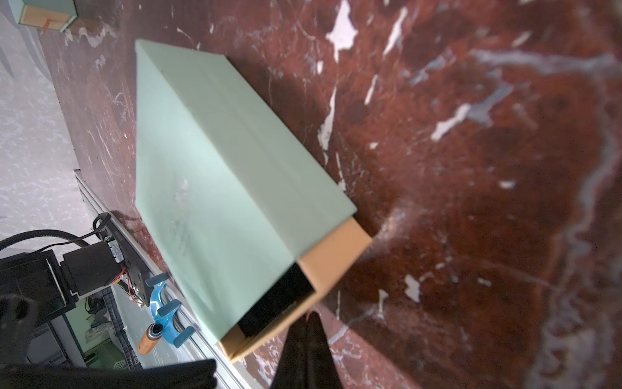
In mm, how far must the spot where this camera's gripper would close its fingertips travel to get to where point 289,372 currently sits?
33

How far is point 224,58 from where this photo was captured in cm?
9.9

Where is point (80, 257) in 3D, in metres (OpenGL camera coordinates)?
(-0.330, -0.086, -0.321)

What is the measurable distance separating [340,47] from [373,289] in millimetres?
81

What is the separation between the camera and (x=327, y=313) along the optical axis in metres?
0.10

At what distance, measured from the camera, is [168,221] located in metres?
0.11

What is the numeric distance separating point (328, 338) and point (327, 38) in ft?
0.39

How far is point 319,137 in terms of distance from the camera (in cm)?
8.3

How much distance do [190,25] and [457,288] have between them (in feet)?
0.52

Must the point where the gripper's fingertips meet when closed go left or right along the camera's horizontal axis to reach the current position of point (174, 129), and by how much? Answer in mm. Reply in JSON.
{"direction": "left", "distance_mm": 48}

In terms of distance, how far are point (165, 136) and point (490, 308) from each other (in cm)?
12.2

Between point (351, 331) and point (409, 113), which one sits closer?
point (409, 113)

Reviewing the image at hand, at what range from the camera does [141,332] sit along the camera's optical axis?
0.49 meters

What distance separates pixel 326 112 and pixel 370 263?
0.06 m

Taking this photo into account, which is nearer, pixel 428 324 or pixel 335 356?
pixel 428 324

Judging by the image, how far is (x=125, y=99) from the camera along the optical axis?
19.8cm

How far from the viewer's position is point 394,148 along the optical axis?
0.222 feet

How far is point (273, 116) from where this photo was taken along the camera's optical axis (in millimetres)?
89

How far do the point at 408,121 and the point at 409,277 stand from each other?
4.8 cm

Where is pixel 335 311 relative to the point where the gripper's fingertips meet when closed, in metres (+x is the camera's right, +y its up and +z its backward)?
(0.014, 0.001, -0.006)

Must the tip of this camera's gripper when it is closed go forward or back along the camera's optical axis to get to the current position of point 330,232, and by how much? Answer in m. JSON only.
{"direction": "back", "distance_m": 0.030}

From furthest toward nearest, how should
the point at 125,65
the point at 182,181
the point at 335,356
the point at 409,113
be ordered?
the point at 125,65 → the point at 335,356 → the point at 182,181 → the point at 409,113

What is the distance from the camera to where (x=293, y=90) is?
0.09 meters

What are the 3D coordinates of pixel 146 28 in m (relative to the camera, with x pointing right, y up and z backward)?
(-0.102, 0.101, -0.142)

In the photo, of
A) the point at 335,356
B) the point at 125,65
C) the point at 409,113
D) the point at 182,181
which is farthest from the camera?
the point at 125,65

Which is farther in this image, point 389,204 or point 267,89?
point 267,89

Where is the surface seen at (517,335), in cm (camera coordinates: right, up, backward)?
(5.9, -3.6, -6.0)
